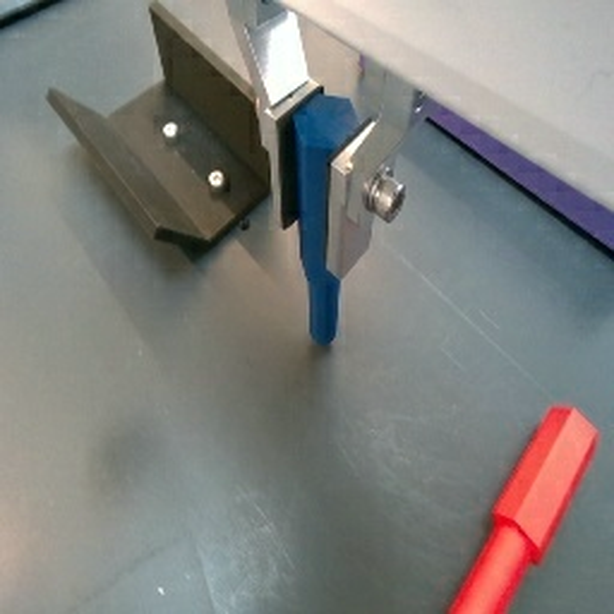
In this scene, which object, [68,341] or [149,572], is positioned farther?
[68,341]

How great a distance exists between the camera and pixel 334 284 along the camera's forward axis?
0.174 meters

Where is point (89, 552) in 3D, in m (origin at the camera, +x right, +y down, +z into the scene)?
(-0.094, 0.082, 0.165)

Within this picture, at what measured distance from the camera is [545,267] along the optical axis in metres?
0.234

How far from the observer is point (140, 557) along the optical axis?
16.5 cm

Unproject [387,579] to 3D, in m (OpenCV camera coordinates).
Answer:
(0.038, 0.090, 0.164)

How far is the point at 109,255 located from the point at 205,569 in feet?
0.491

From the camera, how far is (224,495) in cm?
17.6

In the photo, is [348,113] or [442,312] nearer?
[348,113]

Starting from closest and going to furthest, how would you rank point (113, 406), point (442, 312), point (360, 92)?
point (113, 406), point (442, 312), point (360, 92)

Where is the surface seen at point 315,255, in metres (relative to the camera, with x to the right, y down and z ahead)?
(0.006, -0.016, 0.156)

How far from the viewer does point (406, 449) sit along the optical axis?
18.7 centimetres

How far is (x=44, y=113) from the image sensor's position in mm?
280

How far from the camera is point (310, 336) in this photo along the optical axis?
210mm

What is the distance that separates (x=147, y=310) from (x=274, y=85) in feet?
0.434

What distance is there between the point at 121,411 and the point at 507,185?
26.9 cm

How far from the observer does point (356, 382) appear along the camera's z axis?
200mm

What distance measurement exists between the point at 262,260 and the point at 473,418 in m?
0.136

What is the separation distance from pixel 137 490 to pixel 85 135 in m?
0.156

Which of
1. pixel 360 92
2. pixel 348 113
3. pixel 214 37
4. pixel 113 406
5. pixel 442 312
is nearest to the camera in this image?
pixel 348 113

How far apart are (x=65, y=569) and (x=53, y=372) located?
0.076 meters

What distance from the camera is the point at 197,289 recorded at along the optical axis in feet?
0.726

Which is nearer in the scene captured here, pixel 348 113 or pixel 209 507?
pixel 348 113
